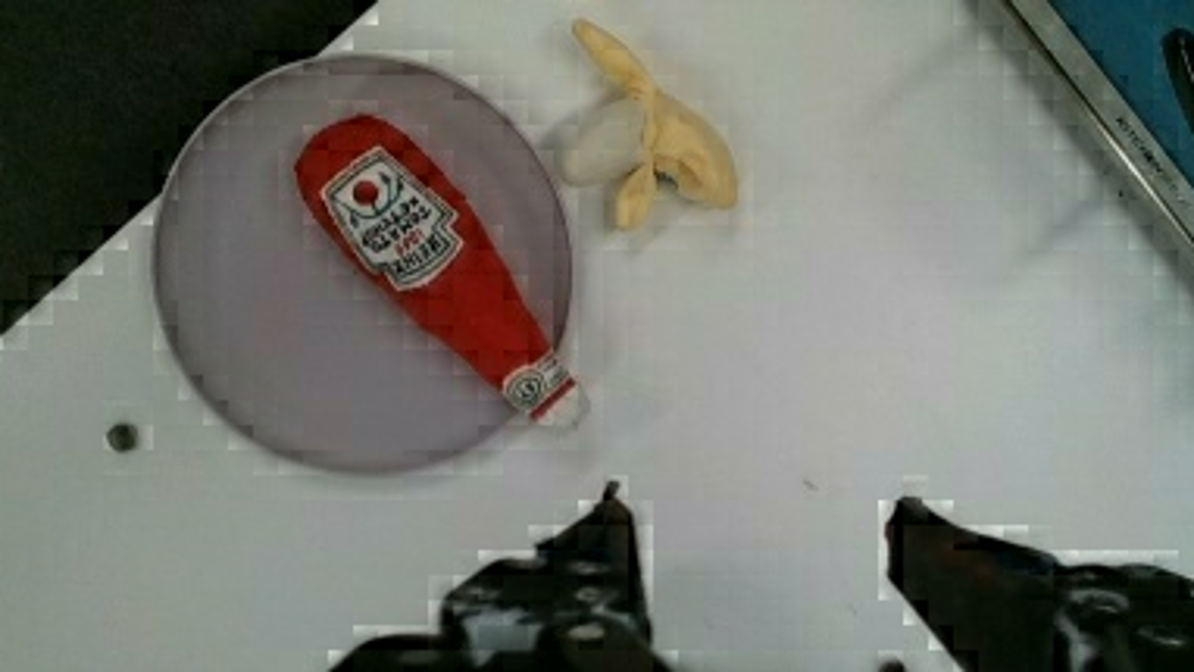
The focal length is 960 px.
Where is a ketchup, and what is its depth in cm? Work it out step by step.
Location: (426, 267)
Opposite edges: (317, 135), (586, 405)
Apparent size = sqrt((586 - 317)^2 + (405 - 135)^2) = 381 px
Physical size ≈ 21.8 cm
Distance from the camera = focal length * physical size / apparent size = 960 * 21.8 / 381 = 54.9 cm
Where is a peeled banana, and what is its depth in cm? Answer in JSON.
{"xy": [654, 142], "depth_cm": 55.5}
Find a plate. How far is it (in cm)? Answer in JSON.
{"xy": [245, 389], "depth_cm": 56.5}
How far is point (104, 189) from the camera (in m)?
1.320
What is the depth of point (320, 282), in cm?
56.9
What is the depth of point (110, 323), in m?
0.566
